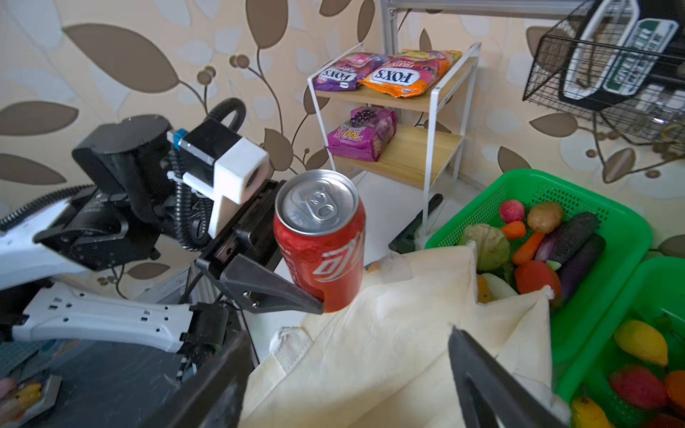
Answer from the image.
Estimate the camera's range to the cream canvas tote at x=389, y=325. about 0.355 metres
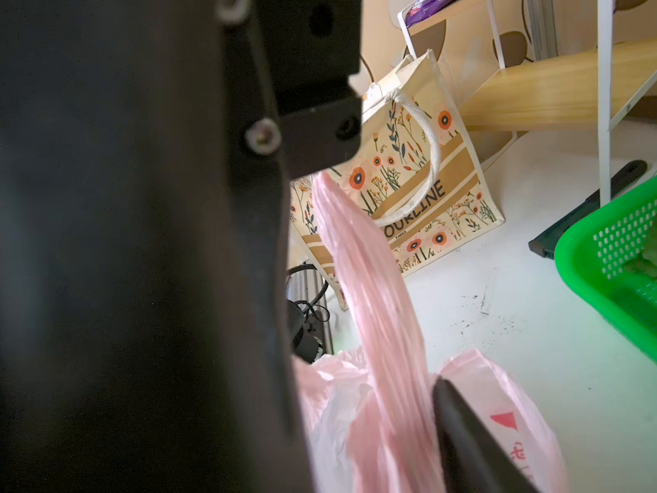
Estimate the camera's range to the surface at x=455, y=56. about 0.587 metres
